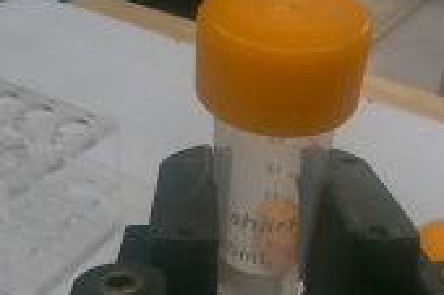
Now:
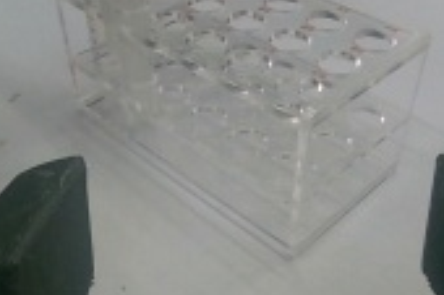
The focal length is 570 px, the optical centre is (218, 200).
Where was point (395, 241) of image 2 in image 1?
hidden
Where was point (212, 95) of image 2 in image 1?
out of view
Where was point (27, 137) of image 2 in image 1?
out of view
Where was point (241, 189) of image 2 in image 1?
out of view
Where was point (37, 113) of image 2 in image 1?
out of view
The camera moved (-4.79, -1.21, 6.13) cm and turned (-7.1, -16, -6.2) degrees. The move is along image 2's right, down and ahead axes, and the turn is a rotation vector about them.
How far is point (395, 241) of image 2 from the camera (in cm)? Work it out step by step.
Same point in image 1: hidden, so can't triangulate
Estimated depth ~ 24.6 cm
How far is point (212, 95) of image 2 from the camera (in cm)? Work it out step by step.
Same point in image 1: out of view, so can't triangulate
Estimated depth ~ 22.8 cm
